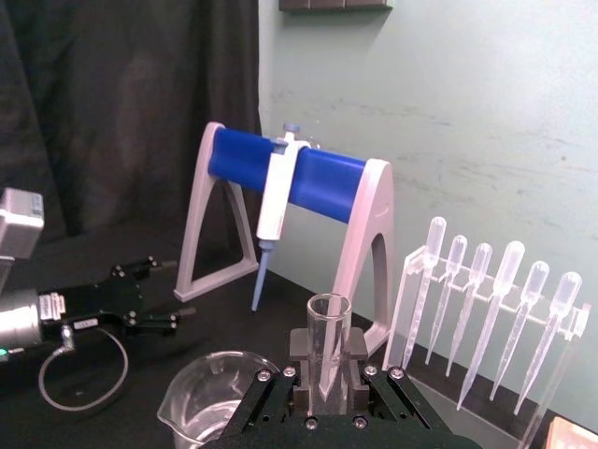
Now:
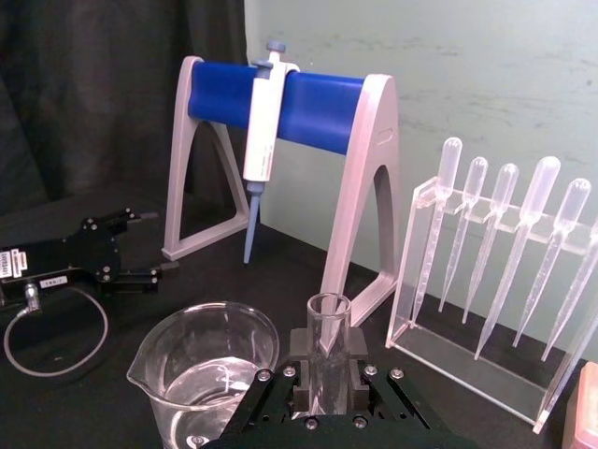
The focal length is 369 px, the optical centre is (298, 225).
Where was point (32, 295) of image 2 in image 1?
[67, 335]
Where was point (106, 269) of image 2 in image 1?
[133, 314]
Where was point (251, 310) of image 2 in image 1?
[264, 360]
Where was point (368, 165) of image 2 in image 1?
[367, 232]
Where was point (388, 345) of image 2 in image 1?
hidden
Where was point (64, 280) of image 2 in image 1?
[95, 322]
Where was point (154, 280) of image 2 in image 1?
[173, 325]
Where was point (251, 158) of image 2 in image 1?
[265, 220]
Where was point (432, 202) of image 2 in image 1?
[420, 269]
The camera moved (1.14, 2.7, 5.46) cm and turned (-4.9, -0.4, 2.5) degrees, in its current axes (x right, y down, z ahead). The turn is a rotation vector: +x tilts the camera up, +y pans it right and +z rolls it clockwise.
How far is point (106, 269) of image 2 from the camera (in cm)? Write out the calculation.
Same point in image 1: (133, 314)
Lens distortion: small
With the camera's turn undone = (133, 314) rotated by (4.9, 0.4, -2.5) degrees = (142, 288)
Shift in x = 142 - 106 = 36 px
Pixels from centre = 142 - 298 = -156 px
Depth = (focal length * move right - pixels from centre * move ahead) / shift = (369 * 1.14 - (-156) * 5.46) / 36 = (420.66 - (-851.76)) / 36 = 1272.42 / 36 = 35.3 cm
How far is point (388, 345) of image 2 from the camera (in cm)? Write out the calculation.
Same point in image 1: hidden, so can't triangulate
Depth: about 40.4 cm
